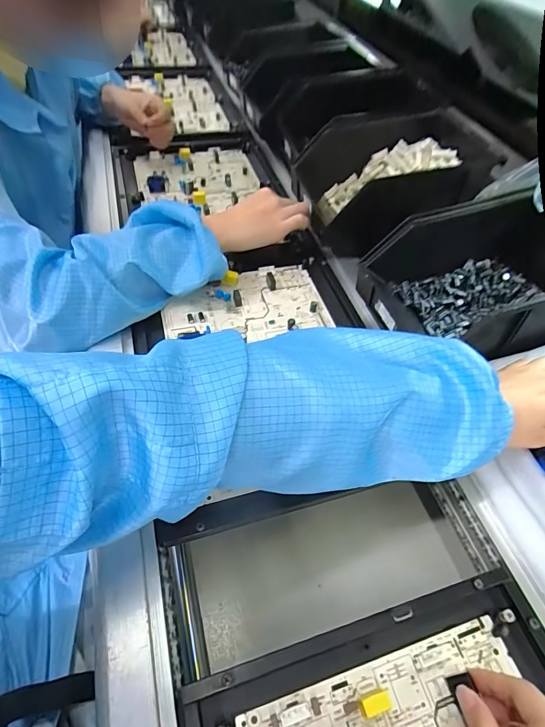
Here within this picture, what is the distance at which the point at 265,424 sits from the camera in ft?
0.776

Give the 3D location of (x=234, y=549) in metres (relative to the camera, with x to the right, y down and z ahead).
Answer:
(-0.040, 0.195, 0.408)

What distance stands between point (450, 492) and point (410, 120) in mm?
484

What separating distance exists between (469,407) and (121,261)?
35.6 cm

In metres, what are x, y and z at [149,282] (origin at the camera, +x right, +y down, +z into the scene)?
(-0.137, -0.090, 0.434)

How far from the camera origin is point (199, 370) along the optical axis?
0.721 feet

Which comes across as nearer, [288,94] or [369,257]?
[369,257]

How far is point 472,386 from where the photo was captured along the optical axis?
28.0 centimetres

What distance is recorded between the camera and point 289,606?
15.12 inches

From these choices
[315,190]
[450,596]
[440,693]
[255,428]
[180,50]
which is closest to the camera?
[255,428]

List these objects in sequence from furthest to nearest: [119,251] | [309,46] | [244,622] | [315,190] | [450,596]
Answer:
[309,46] > [315,190] > [119,251] > [244,622] > [450,596]

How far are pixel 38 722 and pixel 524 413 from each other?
19.23 inches

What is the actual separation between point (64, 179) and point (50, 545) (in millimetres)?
542

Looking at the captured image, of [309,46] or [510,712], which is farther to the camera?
[309,46]

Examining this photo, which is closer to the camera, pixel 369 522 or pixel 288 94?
pixel 369 522

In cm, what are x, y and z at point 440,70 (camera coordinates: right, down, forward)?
(52.5, -91.4, 121.8)

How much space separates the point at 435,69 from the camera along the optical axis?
121.8 cm

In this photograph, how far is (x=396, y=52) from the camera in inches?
46.43

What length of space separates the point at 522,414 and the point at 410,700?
0.219 metres

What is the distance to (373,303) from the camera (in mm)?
429

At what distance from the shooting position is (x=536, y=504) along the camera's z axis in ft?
1.057

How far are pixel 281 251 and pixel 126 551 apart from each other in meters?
0.404

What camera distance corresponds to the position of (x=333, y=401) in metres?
0.245
